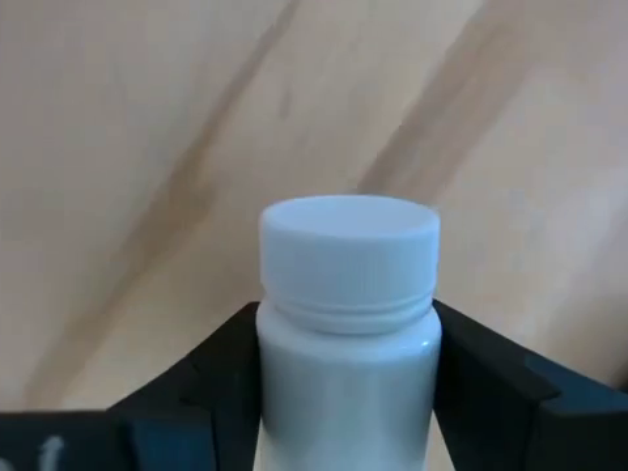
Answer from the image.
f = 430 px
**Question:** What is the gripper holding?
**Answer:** A white bottle

**Question:** What is the distance between the small white bottle @ (348,283) and point (49,242), measured point to point? (in centimeters) Leave out the unit.
**Answer:** 9.0

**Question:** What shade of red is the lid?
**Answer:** The lid is white, not red.

**Question:** Say whether point (452,402) is located less than 10 cm from the camera that shot this.
**Answer:** Yes

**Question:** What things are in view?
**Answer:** A white bottle with a lid, dark gripper fingers and a pale wooden surface are in view.

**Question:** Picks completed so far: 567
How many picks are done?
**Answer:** 567 picks

